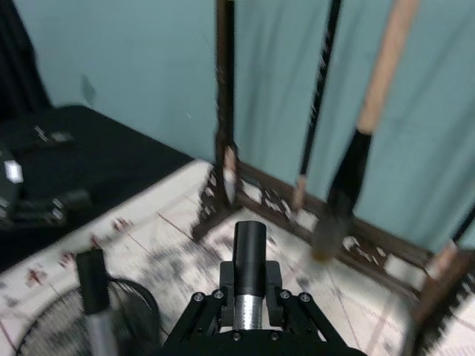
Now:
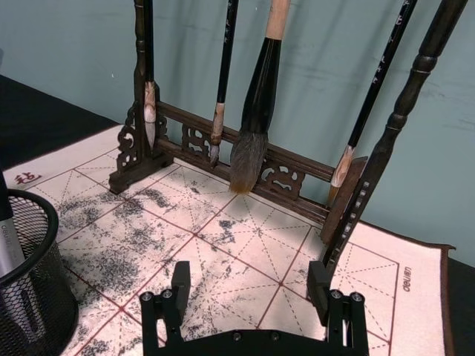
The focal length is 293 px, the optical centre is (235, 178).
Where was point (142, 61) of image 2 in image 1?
[223, 127]
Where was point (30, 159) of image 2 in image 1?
[121, 203]
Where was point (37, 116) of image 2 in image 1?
[124, 154]
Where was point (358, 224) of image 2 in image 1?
hidden
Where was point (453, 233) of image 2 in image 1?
out of view
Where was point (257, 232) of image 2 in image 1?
[336, 294]
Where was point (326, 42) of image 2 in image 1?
[419, 96]
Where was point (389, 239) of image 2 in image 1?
out of view
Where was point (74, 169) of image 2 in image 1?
[158, 213]
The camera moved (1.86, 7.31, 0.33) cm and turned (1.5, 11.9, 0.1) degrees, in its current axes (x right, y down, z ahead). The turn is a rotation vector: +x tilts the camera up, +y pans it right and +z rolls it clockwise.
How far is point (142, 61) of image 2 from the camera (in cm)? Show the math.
In image 1: (223, 127)
Lens distortion: small
With the camera's turn undone = (223, 127) rotated by (-1.5, -11.9, -0.1) degrees = (161, 134)
Disparity in y = 134 - 61 = 73 px
Pixels from centre = 134 - 178 = -44 px
Depth = (focal length * move down - pixels from centre * move ahead) / disparity = (293 * 7.31 - (-44) * 0.33) / 73 = (2141.83 - (-14.52)) / 73 = 2156.35 / 73 = 29.5 cm
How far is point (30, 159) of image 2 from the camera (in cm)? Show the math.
In image 1: (121, 203)
Lens distortion: small
With the camera's turn undone = (121, 203) rotated by (-1.5, -11.9, -0.1) degrees = (43, 214)
Disparity in y = 214 - 159 = 55 px
Pixels from centre = 214 - 178 = 36 px
Depth = (focal length * move down - pixels from centre * move ahead) / disparity = (293 * 7.31 - 36 * 0.33) / 55 = (2141.83 - 11.88) / 55 = 2129.95 / 55 = 38.7 cm
